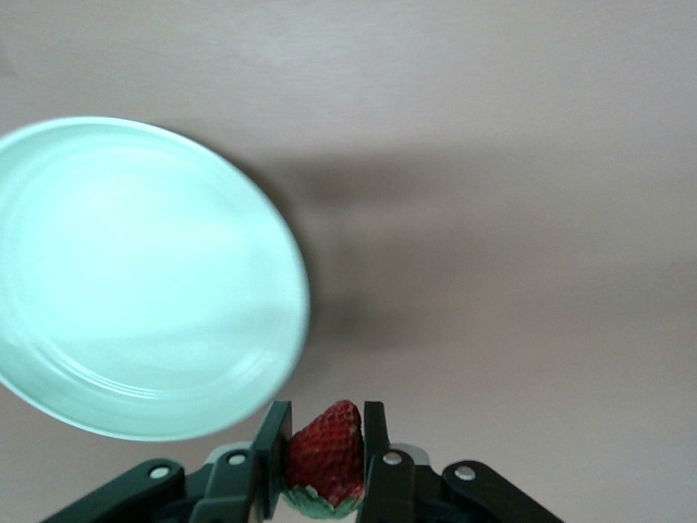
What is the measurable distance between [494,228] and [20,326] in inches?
11.51

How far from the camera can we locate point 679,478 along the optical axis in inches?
13.11

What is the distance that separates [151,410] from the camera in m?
0.273

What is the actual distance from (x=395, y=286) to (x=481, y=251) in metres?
0.057

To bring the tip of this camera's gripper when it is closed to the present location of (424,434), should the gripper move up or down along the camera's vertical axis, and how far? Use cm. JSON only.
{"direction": "down", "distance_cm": 6.1}

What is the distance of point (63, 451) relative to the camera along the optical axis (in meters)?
0.300

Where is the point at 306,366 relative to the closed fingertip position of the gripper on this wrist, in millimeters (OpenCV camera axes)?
(-20, 5, 120)

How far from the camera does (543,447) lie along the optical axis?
0.317 meters

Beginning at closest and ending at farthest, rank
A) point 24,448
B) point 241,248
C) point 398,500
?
point 398,500
point 241,248
point 24,448

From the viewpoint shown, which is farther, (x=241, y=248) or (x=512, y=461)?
(x=512, y=461)

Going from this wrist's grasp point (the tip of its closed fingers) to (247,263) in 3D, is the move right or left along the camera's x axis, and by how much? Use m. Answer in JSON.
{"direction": "left", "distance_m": 0.052}

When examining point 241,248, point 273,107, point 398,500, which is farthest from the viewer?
point 241,248

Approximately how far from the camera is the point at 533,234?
25.9 cm

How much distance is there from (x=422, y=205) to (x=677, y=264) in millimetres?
173

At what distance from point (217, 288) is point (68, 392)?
11.8cm

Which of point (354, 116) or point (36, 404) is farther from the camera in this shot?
point (36, 404)

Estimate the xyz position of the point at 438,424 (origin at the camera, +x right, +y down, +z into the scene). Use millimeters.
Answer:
(63, 115, 305)

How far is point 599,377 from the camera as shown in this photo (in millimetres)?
297

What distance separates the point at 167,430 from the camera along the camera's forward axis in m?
0.271

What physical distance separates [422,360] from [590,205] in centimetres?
14.3

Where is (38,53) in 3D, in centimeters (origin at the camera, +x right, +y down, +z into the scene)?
(-16.0, -10.9, 21.5)

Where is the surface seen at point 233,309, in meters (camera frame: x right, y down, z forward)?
(-0.073, 0.027, 0.261)

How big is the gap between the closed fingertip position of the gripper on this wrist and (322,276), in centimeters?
11.3

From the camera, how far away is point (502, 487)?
0.338 feet

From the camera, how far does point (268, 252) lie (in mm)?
245

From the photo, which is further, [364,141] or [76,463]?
[76,463]

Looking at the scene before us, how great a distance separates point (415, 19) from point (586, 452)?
0.325 meters
